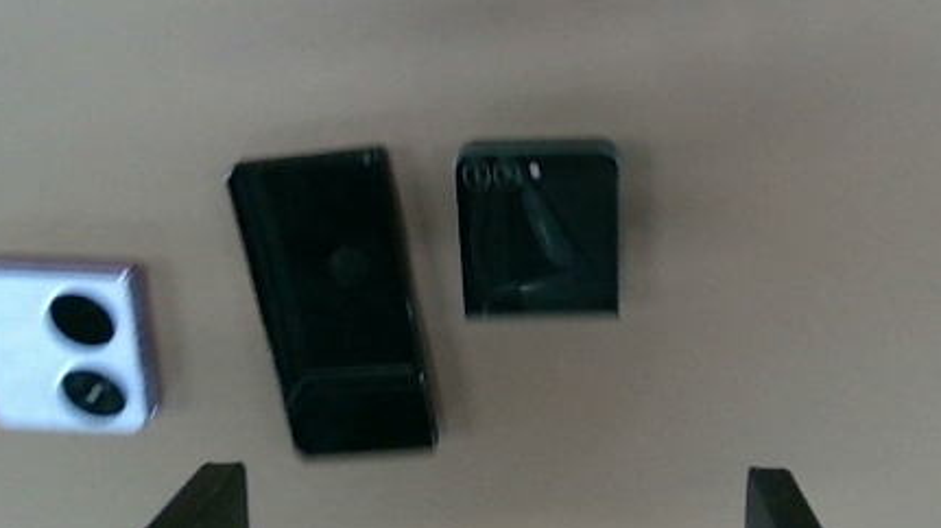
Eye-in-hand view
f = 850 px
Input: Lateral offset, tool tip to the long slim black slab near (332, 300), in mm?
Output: Left 94 millimetres
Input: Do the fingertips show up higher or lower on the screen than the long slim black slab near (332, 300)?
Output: Lower
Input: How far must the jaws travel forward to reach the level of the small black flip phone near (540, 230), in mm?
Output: 215 millimetres
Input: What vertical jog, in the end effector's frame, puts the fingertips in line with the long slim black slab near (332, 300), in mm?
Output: Down 21 millimetres
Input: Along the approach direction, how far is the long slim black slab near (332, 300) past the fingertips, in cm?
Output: 23 centimetres
